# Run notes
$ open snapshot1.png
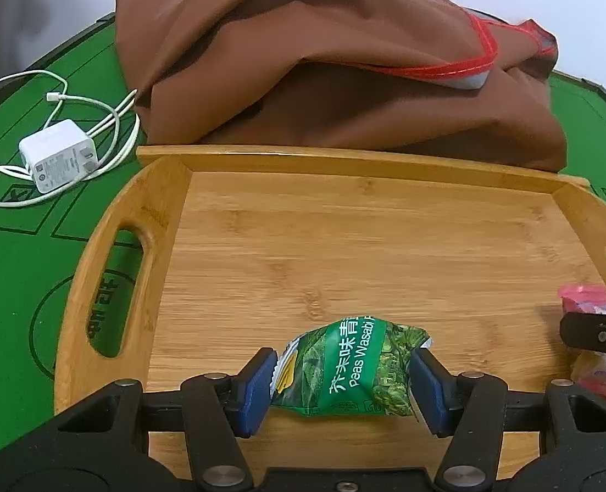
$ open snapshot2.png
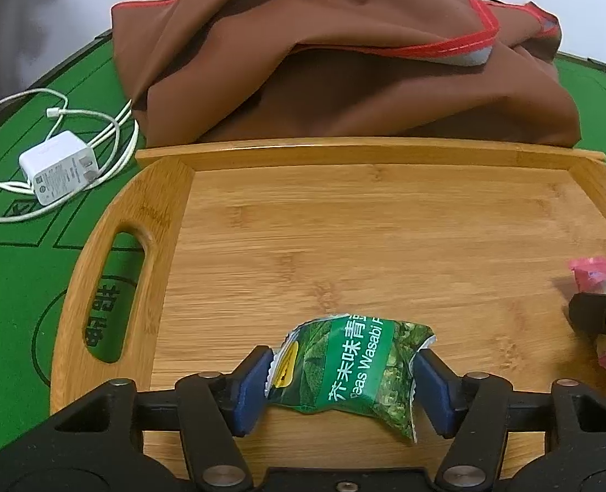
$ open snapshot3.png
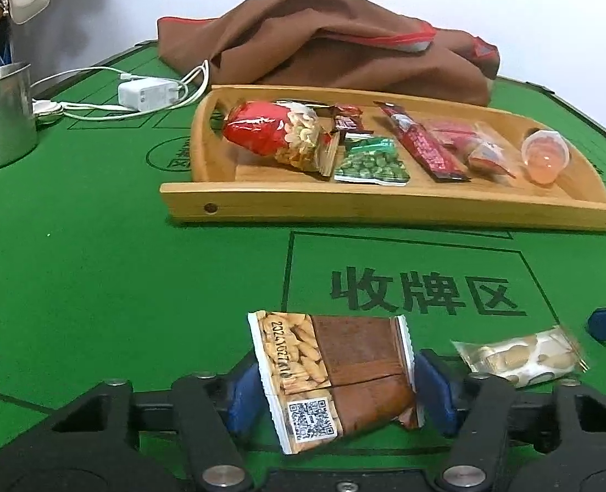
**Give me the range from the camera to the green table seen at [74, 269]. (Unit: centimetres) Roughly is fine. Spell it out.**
twenty-one centimetres

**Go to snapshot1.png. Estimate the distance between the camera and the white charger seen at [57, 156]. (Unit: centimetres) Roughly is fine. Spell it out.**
twenty-six centimetres

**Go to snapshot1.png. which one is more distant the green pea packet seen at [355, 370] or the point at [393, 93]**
the point at [393, 93]

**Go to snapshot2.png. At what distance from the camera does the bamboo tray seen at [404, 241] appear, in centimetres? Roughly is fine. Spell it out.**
twenty-two centimetres

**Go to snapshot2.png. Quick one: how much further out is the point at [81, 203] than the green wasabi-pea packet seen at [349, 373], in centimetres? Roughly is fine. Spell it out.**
thirteen centimetres

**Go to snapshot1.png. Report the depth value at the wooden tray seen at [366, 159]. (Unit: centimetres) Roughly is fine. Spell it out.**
twenty-eight centimetres

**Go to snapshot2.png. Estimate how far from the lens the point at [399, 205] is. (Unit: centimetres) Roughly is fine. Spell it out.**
twenty-five centimetres

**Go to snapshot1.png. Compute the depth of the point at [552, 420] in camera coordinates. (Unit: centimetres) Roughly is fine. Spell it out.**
seven centimetres

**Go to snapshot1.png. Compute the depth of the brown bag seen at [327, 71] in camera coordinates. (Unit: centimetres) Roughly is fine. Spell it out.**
twenty-six centimetres

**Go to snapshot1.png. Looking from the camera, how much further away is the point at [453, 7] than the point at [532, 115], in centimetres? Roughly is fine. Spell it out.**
six centimetres

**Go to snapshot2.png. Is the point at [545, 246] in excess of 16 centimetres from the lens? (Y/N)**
Y

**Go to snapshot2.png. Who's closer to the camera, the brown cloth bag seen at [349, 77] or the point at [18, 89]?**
the brown cloth bag seen at [349, 77]

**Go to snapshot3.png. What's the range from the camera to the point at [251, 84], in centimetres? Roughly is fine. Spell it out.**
forty-five centimetres

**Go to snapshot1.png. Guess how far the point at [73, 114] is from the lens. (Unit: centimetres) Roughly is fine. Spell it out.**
thirty-six centimetres

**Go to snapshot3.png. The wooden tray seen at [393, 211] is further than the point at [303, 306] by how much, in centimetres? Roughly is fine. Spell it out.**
five centimetres

